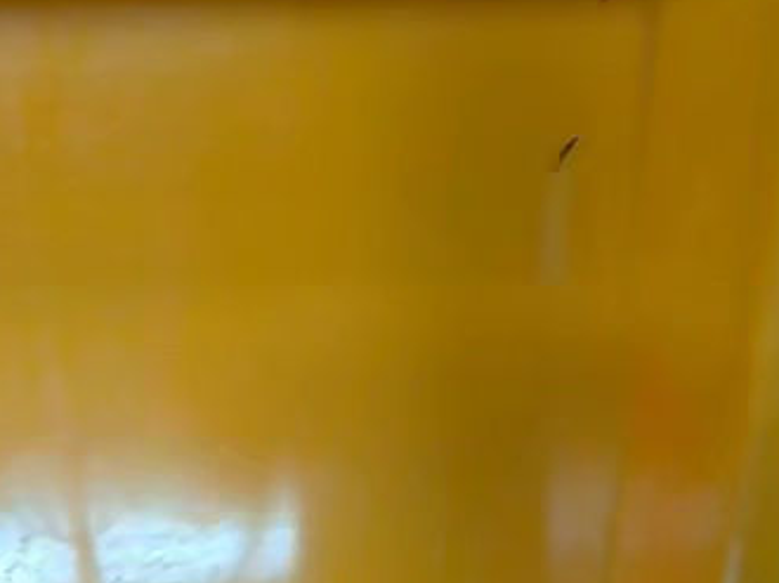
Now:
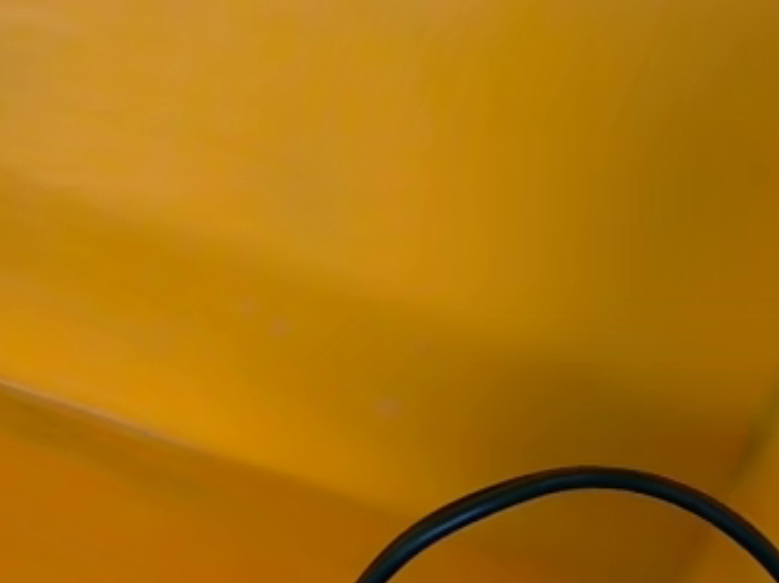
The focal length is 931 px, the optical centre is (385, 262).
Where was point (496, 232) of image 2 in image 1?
out of view
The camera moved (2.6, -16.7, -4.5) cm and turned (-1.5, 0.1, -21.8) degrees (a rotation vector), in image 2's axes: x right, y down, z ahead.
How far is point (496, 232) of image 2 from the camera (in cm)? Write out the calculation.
Match in image 1: out of view, so can't triangulate
Estimated depth ≈ 20.2 cm
